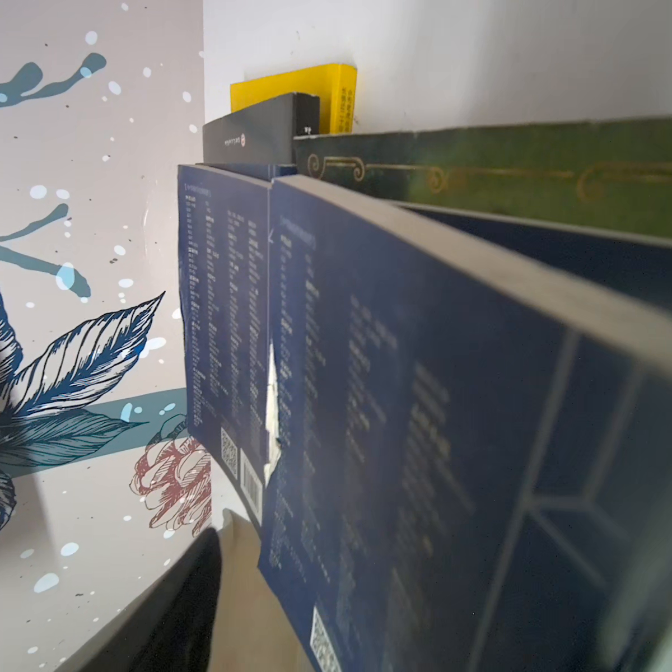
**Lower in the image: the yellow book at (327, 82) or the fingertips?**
The fingertips

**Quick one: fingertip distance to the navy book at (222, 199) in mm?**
143 mm

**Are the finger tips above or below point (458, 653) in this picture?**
Above

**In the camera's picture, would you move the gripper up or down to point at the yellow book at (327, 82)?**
Up

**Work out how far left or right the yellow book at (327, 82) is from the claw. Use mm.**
9 mm left

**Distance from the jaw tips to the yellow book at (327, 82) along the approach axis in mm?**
151 mm

